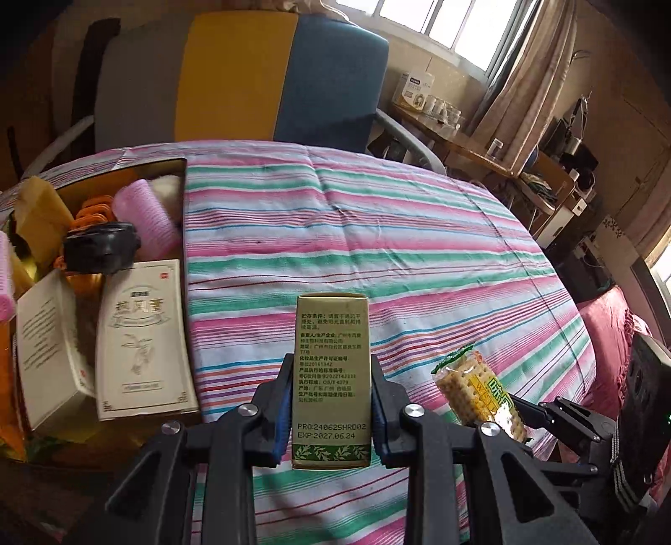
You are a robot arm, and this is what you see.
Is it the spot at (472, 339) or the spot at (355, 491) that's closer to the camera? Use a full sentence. Looking at the spot at (472, 339) and the spot at (355, 491), what sits nearer the lens is the spot at (355, 491).
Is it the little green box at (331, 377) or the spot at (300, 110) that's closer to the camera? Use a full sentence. Looking at the little green box at (331, 377) and the spot at (300, 110), what sits nearer the lens is the little green box at (331, 377).
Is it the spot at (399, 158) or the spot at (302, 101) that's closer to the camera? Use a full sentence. Looking at the spot at (399, 158) and the spot at (302, 101), what sits nearer the lens is the spot at (302, 101).
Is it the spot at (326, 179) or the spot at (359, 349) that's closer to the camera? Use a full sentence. Looking at the spot at (326, 179) and the spot at (359, 349), what sits nearer the lens is the spot at (359, 349).
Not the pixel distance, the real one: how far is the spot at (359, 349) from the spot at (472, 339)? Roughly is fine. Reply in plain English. Straight-line distance, the spot at (359, 349) to the spot at (472, 339): 0.19 m.
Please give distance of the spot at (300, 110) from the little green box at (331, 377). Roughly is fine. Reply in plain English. Straight-line distance, the spot at (300, 110) to the little green box at (331, 377): 0.93 m.
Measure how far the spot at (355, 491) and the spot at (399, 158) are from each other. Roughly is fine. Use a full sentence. distance from the spot at (355, 491) to the spot at (399, 158) is roughly 1.36 m
